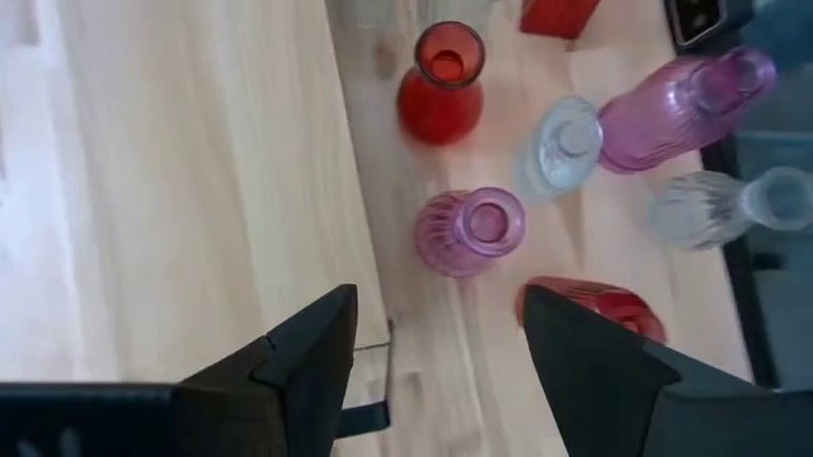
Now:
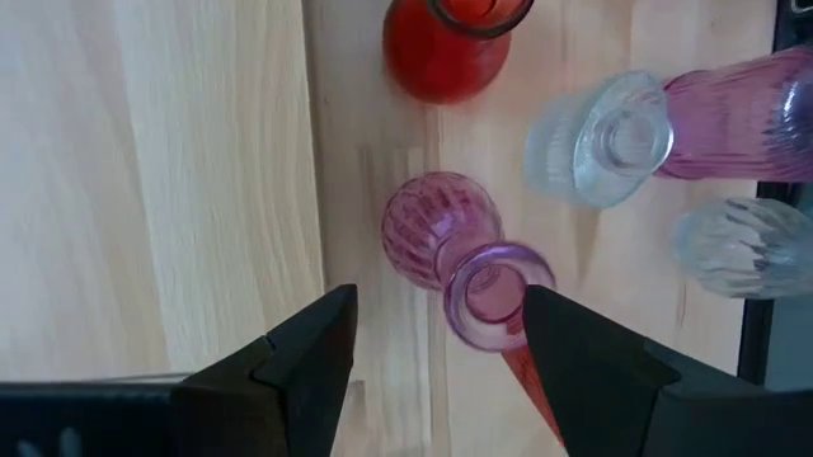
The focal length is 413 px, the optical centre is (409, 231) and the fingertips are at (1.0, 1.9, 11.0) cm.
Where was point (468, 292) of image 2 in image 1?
[468, 225]
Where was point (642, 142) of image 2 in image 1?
[581, 138]
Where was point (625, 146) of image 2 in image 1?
[571, 143]
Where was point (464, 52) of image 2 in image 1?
[449, 102]
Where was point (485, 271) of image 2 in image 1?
[478, 211]
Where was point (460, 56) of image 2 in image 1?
[448, 106]
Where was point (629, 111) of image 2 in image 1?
[568, 120]
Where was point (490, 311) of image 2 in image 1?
[483, 232]
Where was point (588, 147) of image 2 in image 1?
[547, 149]
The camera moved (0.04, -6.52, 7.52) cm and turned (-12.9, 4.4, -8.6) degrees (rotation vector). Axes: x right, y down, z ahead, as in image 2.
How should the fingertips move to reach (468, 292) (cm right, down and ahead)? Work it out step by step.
Match in image 1: (468, 225)
Lens distortion: small
With the camera's turn undone = (468, 225) rotated by (12.9, -4.4, 8.6) degrees = (444, 138)
Parallax in y = 138 - 292 = -154 px
Pixels from centre = 138 - 231 = -93 px
Depth = (focal length × move down - pixels from centre × move ahead) / parallax = (413 × (-6.52) - (-93) × 7.52) / (-154) = (-2692.76 - (-699.36)) / (-154) = -1993.4 / (-154) = 12.9 cm
Right of the camera = (x - centre x) × depth / focal length = (468 - 409) × 12.9 / 413 = 1.8 cm
Down from the camera = (y - centre y) × depth / focal length = (292 - 231) × 12.9 / 413 = 1.9 cm
Offset = (right, down, depth) - fingertips = (1.8, 1.9, 12.9) - (1.0, 1.9, 11.0) = (0.8, 0.0, 1.9) cm
Would closing now pinch that exact spot? no
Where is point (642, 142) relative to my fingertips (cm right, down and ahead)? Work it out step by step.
Match in image 1: (581, 138)
Lens distortion: small
With the camera's turn undone = (581, 138) rotated by (12.9, -4.4, 8.6) degrees = (575, 65)
Parallax in y = 65 - 142 = -77 px
Pixels from centre = 65 - 231 = -166 px
Depth = (focal length × move down - pixels from centre × move ahead) / parallax = (413 × (-6.52) - (-166) × 7.52) / (-77) = (-2692.76 - (-1248.32)) / (-77) = -1444.44 / (-77) = 18.8 cm
Right of the camera = (x - centre x) × depth / focal length = (642 - 409) × 18.8 / 413 = 10.6 cm
Down from the camera = (y - centre y) × depth / focal length = (142 - 231) × 18.8 / 413 = -4.1 cm
Offset = (right, down, depth) - fingertips = (10.6, -4.1, 18.8) - (1.0, 1.9, 11.0) = (9.6, -6.0, 7.8) cm
Would closing now pinch that exact spot? no
